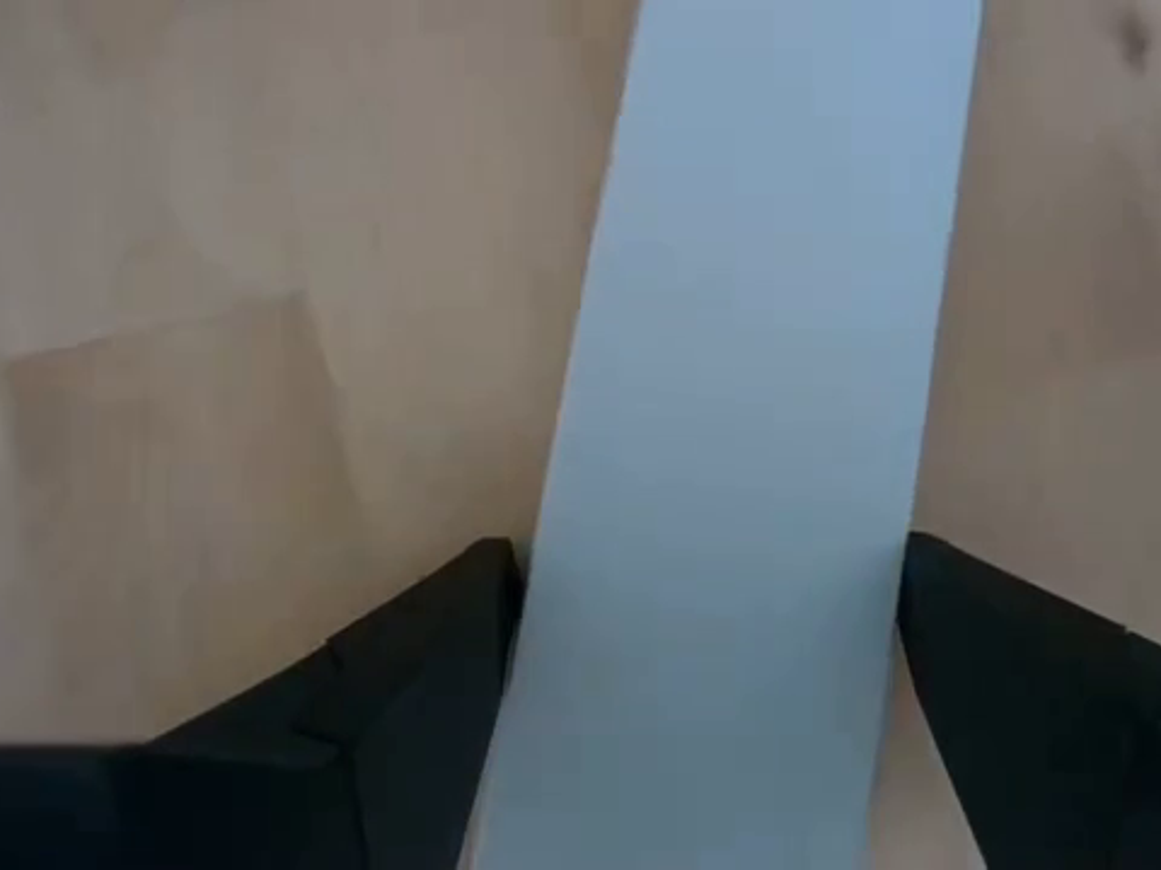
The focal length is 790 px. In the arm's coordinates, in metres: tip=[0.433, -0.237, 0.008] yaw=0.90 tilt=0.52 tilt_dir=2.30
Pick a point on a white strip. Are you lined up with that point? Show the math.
White strip: pixel (692, 728)
Where the gripper would land: (697, 579)
Error right in the picture ≈ -0.003 m
Error up in the picture ≈ -0.019 m
Picture right, in the arm's axes = (cos(yaw), sin(yaw)) = (cos(0.90), sin(0.90)) = (0.622, 0.783)
Picture up, in the arm's axes = (-sin(yaw), cos(yaw)) = (-0.783, 0.622)
Move = error right * picture right + error up * picture up = -0.003 * (0.622, 0.783) + (-0.019) * (-0.783, 0.622) = (0.013, -0.014) m
Target = tip + move = (0.433, -0.237) + (0.013, -0.014) = (0.446, -0.251) m
Distance to move = sqrt(0.013^2 + (-0.014)^2) = 0.019 m
Lined up (within 0.02 m)? 0.019 < 0.02, so yes
